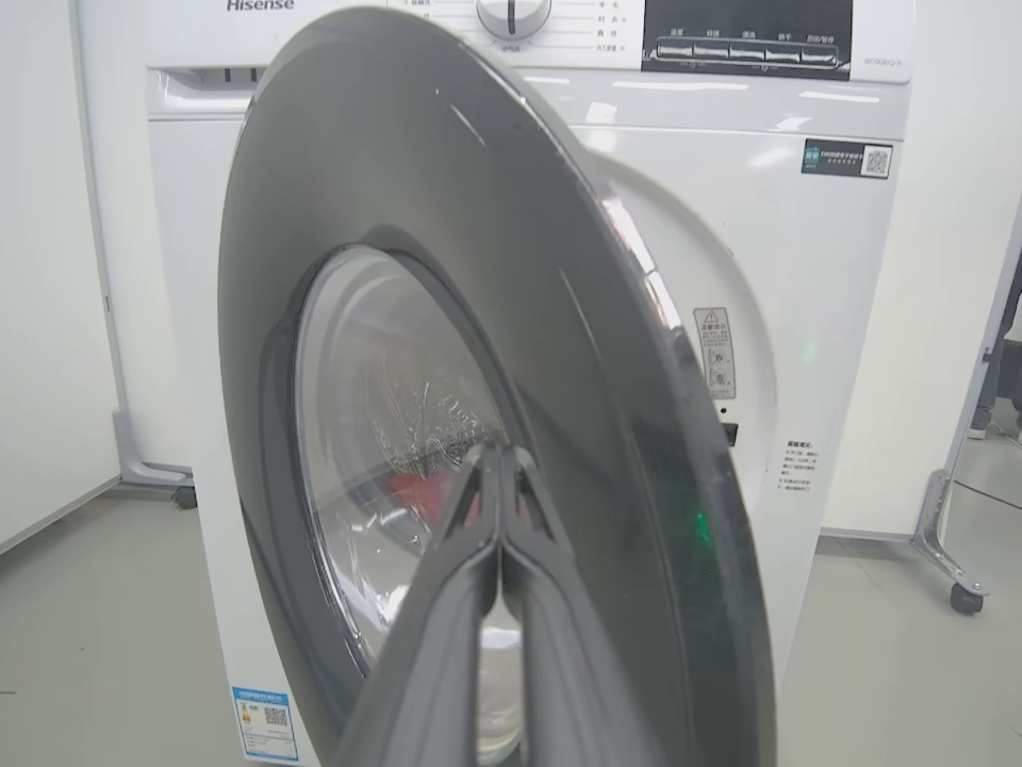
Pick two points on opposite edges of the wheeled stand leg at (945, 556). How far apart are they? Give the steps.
Physical size ≈ 23.8 cm
Opposite edges: (926, 495), (964, 613)
Size in the image = √((964 - 926)² + (613 - 495)²) = 124 px
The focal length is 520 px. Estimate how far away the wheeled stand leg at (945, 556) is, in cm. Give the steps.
Distance from the camera = focal length × physical size / size in the image = 520 × 23.8 / 124 = 99.8 cm
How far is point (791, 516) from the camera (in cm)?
45.4
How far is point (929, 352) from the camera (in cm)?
97.7
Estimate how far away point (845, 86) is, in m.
0.360
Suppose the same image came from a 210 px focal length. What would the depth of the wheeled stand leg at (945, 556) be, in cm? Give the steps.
Distance from the camera = focal length × physical size / size in the image = 210 × 23.8 / 124 = 40.3 cm
